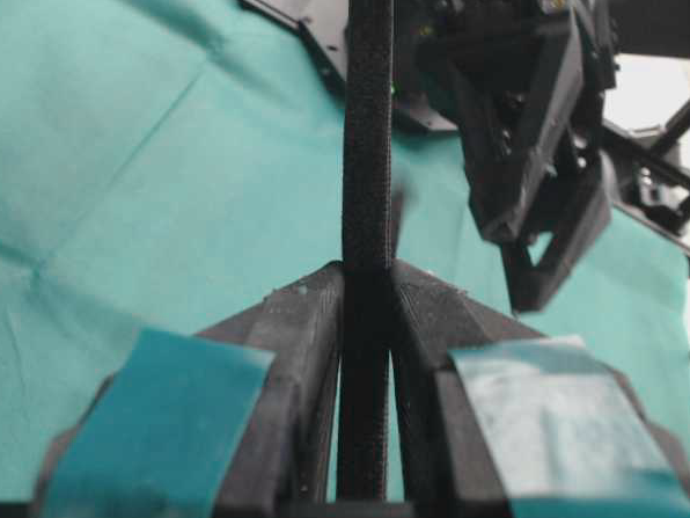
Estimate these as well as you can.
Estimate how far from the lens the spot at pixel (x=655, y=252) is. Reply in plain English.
I'd estimate 30.1 inches.
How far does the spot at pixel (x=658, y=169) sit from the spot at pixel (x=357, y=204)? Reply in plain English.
It's about 34.1 inches.
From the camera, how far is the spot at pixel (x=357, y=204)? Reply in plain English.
About 5.9 inches from the camera.
